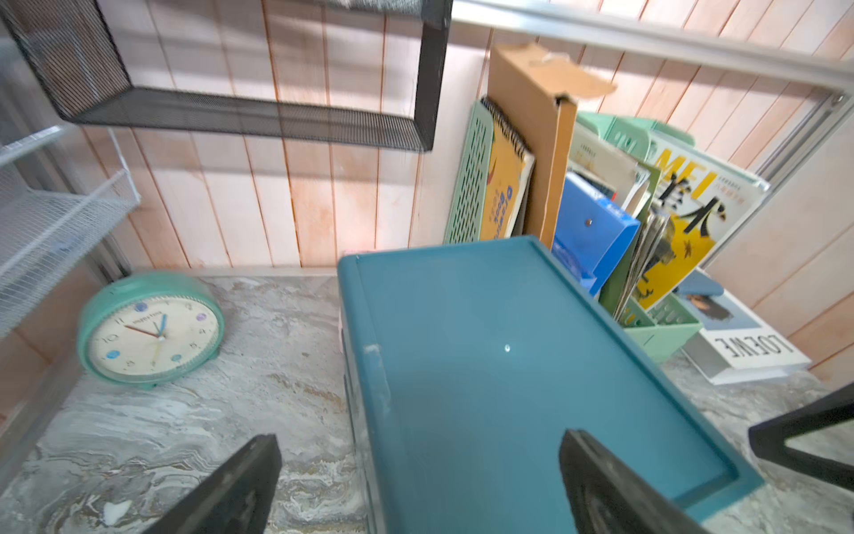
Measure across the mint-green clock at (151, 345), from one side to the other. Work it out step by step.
Physical size ≈ 12.7 cm
Edge pixels: (151, 273), (151, 386)
Size in the image = 386 - 273 = 113 px
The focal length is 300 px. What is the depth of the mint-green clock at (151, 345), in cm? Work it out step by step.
Distance from the camera = focal length × physical size / size in the image = 300 × 12.7 / 113 = 33.7 cm
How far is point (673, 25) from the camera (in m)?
0.391
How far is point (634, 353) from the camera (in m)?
0.186
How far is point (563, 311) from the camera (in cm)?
21.1
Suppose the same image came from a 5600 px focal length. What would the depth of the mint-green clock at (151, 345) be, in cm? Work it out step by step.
Distance from the camera = focal length × physical size / size in the image = 5600 × 12.7 / 113 = 629.4 cm
